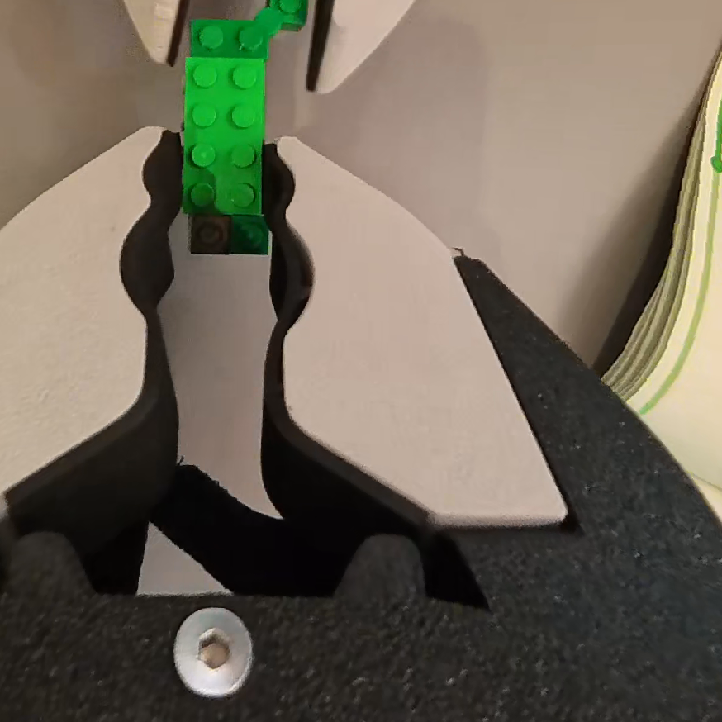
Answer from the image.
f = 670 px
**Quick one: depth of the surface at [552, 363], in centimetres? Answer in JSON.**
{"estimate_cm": 8.7}

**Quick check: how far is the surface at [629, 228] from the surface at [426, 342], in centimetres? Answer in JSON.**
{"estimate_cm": 15.7}

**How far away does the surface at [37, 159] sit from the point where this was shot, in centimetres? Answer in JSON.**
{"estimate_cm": 15.8}

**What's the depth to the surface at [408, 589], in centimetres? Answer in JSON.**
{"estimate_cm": 6.5}

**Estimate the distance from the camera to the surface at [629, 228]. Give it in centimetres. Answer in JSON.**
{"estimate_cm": 22.0}

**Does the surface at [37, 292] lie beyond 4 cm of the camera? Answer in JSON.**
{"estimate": true}

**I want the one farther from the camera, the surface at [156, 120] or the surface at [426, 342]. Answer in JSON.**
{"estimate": "surface at [156, 120]"}

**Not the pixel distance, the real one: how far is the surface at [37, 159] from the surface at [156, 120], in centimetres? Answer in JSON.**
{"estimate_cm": 3.4}

